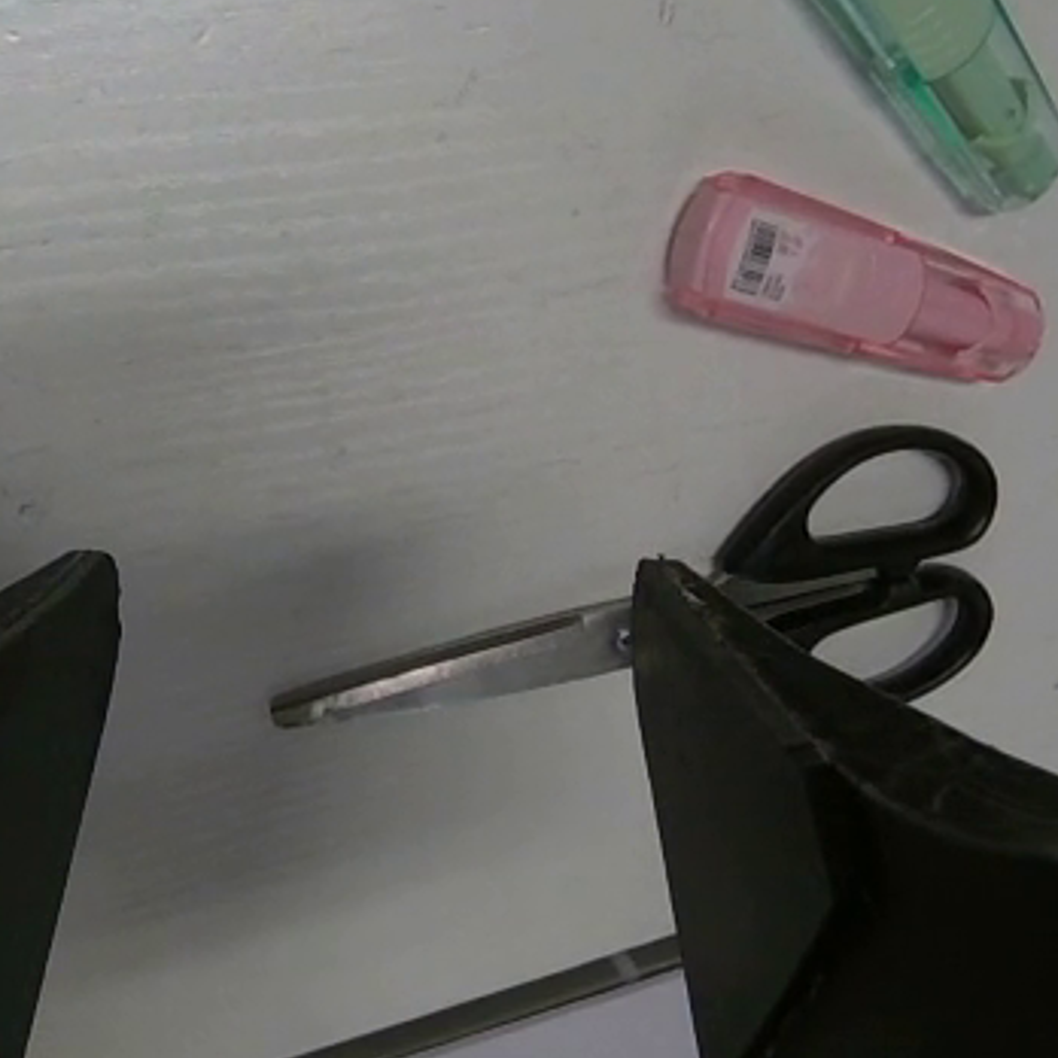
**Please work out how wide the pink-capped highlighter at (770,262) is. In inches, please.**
About 1.0 inches.

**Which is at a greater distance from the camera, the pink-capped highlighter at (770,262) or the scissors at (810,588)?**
The scissors, by depth.

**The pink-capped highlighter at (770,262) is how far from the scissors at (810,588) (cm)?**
Just about 7.4 centimetres.

